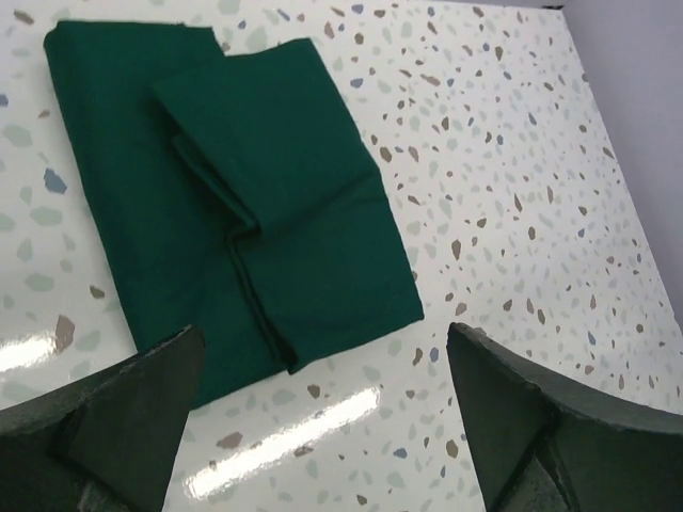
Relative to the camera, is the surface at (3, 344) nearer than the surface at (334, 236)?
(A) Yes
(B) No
(A)
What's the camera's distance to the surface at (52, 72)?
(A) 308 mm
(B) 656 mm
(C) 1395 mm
(A)
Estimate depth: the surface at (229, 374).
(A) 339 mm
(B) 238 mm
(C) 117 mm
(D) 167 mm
(A)
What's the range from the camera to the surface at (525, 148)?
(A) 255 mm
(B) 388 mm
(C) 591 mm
(C)
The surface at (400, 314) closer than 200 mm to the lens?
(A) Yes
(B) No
(B)
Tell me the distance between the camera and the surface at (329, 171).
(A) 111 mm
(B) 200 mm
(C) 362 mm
(C)
